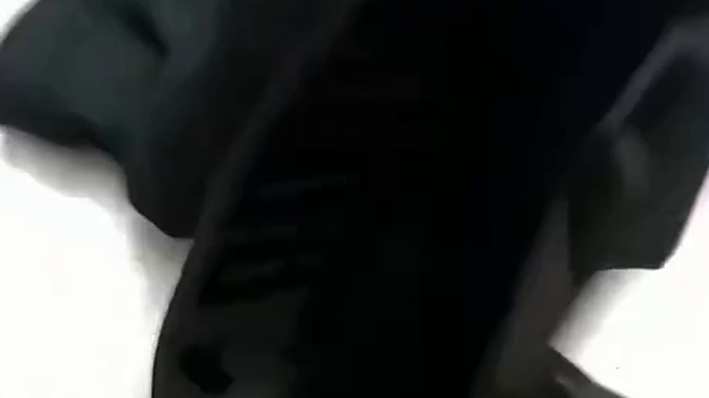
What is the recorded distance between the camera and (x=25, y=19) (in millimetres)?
147

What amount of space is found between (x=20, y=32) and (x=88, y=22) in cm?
1.8

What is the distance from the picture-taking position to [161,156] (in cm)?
12.8

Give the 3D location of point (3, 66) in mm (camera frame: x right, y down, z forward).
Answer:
(-96, -36, 137)

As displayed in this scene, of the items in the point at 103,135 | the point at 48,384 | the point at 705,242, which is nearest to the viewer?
the point at 48,384

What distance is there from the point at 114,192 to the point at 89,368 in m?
0.05

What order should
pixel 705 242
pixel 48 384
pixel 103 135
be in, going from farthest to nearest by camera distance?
pixel 705 242 > pixel 103 135 > pixel 48 384

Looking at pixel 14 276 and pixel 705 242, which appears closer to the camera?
pixel 14 276

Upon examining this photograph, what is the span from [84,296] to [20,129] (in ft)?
0.18

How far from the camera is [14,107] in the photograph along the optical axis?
0.13 meters

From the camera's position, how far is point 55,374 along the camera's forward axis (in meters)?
0.10

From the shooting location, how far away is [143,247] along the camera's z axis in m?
0.12

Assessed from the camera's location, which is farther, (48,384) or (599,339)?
(599,339)

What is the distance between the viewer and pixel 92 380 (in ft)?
0.33

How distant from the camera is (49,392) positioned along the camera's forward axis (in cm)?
9.5

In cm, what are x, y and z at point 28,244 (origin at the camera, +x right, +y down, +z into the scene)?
(-7.5, 1.0, 11.2)

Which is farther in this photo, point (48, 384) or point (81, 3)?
point (81, 3)

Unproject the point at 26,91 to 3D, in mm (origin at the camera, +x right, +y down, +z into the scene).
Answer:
(-90, -29, 136)

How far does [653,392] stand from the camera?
17.4 centimetres

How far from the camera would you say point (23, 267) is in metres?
0.11

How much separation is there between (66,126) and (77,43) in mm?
27

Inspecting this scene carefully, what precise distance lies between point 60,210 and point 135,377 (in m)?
0.05
